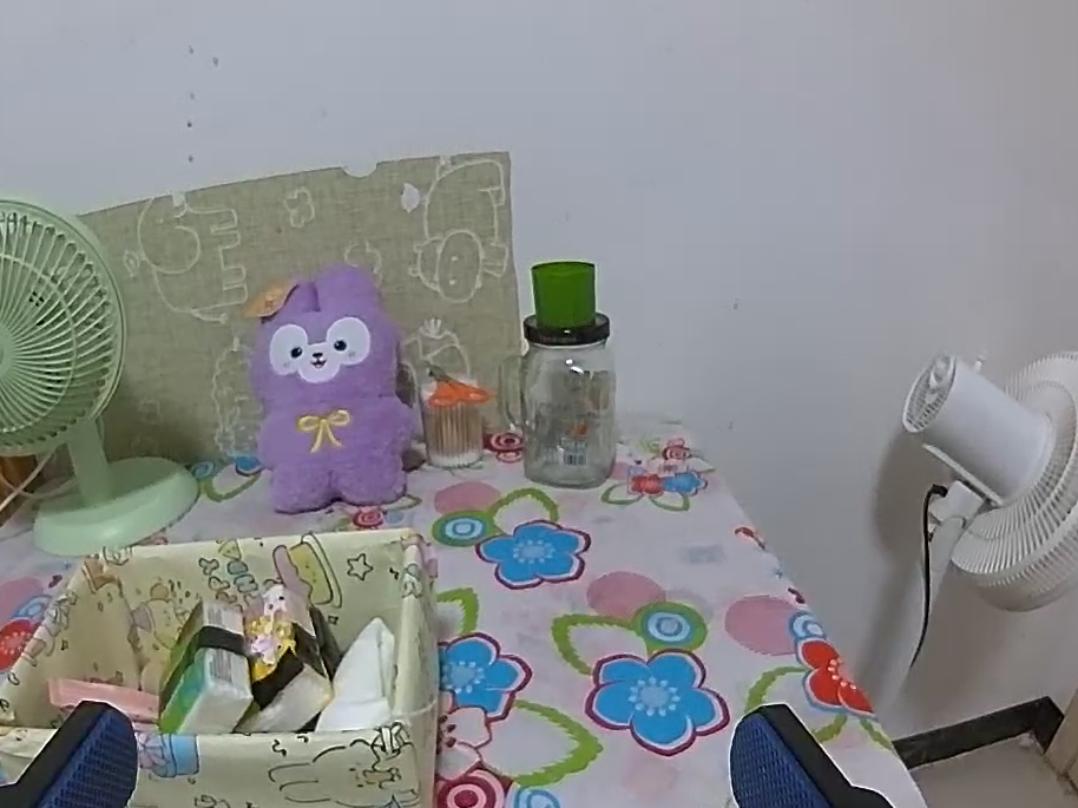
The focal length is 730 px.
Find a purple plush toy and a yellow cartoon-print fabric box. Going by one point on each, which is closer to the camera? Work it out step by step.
Purple plush toy: at (322, 369), depth ~ 61.3 cm
Yellow cartoon-print fabric box: at (217, 800), depth ~ 27.6 cm
Comparison: 27.6 < 61.3
Closer: yellow cartoon-print fabric box
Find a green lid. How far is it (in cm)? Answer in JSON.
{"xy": [565, 283], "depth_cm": 54.8}
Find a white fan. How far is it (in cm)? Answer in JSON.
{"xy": [1043, 454], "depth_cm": 53.5}
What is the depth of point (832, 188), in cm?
62.6
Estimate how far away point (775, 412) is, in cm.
74.1
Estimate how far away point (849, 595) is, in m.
0.856
